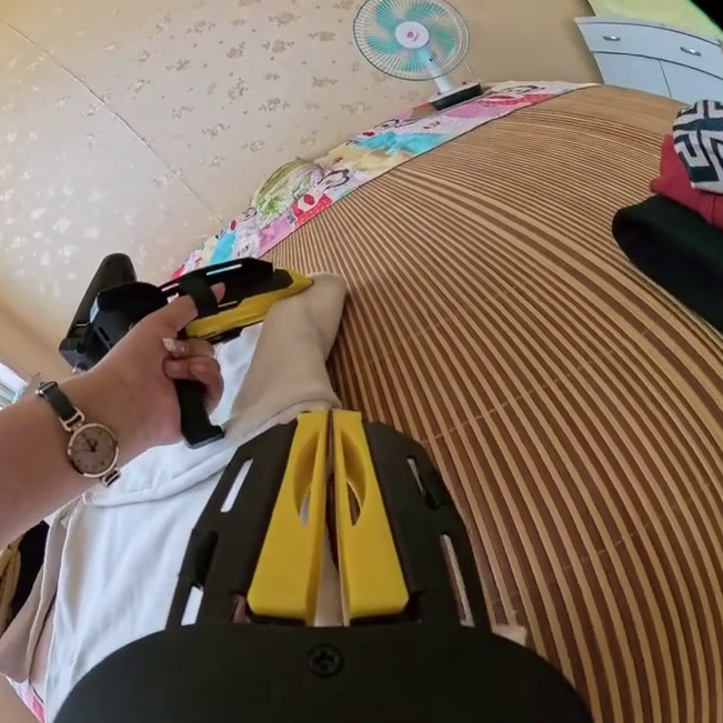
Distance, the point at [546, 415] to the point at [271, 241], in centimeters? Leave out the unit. 90.3
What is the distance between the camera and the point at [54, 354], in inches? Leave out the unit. 61.0
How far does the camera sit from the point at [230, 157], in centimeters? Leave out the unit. 131.6
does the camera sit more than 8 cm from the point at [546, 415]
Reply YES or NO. YES
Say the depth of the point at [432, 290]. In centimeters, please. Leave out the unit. 31.7
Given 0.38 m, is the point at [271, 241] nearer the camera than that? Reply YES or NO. NO
